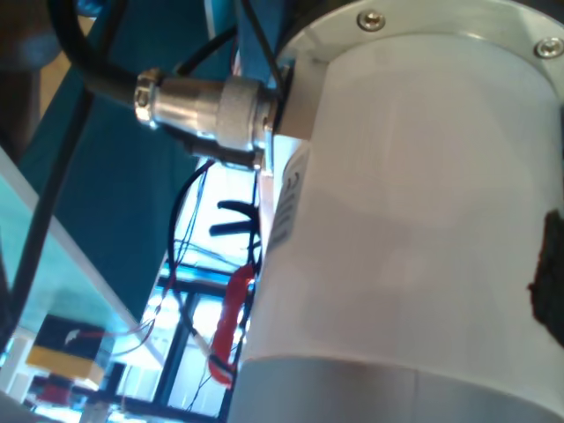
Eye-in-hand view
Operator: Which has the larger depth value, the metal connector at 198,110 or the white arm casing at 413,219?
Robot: the metal connector
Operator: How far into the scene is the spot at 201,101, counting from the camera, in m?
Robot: ~0.184 metres
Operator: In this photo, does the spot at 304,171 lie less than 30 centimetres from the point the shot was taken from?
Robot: yep
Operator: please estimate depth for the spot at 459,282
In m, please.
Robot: ~0.125 metres
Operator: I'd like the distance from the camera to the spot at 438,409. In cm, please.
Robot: ~11.2 centimetres
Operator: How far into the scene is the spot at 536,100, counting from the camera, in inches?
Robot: ~6.4 inches
